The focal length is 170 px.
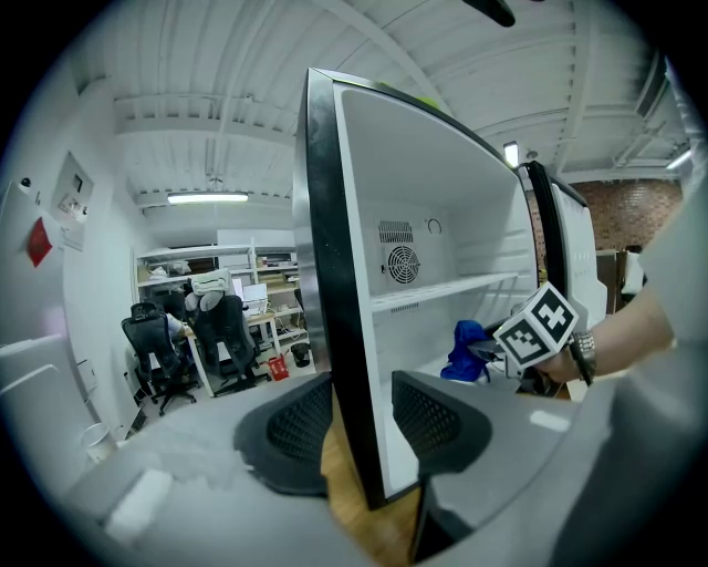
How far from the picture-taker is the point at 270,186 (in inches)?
101.13

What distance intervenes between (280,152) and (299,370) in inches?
120.40

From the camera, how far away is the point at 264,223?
3182 mm

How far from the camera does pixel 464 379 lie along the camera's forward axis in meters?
0.270

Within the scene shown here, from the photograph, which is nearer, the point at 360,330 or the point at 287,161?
the point at 360,330

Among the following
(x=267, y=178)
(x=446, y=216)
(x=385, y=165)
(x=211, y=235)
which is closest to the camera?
(x=385, y=165)

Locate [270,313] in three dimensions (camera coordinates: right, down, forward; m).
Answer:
(-1.171, 0.339, 2.008)

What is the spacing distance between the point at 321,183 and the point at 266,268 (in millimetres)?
3130

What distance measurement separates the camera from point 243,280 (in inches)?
105.44

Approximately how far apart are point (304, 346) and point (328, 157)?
247.9 cm

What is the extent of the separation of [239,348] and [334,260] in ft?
5.591

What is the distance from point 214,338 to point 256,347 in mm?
585

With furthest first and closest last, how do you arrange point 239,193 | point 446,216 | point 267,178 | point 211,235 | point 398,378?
point 211,235 → point 267,178 → point 239,193 → point 446,216 → point 398,378

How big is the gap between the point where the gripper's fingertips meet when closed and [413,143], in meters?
0.244

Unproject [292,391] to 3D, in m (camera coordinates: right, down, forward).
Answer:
(-0.032, 0.050, 0.069)

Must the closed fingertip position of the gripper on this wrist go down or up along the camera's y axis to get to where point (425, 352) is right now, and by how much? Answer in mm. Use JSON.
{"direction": "down", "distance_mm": 109}

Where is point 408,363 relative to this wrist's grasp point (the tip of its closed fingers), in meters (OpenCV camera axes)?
(0.107, 0.127, 0.259)

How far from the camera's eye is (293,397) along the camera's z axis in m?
0.064

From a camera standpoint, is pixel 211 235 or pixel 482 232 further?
pixel 211 235

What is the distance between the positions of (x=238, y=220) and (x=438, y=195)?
12.770 ft

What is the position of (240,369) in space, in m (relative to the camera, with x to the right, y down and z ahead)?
(-1.106, 0.752, 1.258)

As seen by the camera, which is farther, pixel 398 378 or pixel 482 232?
pixel 482 232

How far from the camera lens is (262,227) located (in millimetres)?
3212

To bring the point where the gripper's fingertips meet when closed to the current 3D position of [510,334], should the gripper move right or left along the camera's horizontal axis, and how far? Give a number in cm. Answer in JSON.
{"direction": "right", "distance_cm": 18.2}

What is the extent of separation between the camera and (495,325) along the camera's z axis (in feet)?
0.890

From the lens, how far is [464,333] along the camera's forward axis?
280mm

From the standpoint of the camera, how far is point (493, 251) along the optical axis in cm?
30.9
